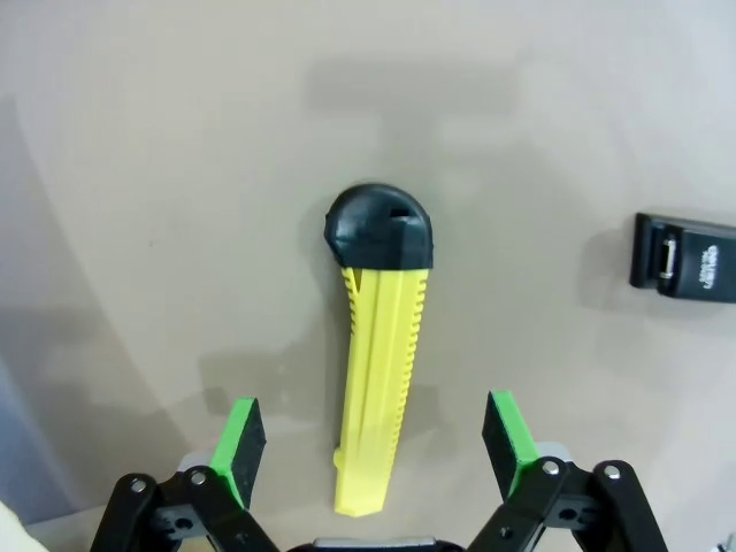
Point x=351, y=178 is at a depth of 147 mm.
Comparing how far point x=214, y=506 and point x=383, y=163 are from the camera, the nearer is point x=214, y=506.
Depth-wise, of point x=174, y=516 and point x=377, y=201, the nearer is point x=174, y=516.
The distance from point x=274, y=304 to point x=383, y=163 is 66 mm.
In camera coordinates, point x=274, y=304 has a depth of 156 mm.
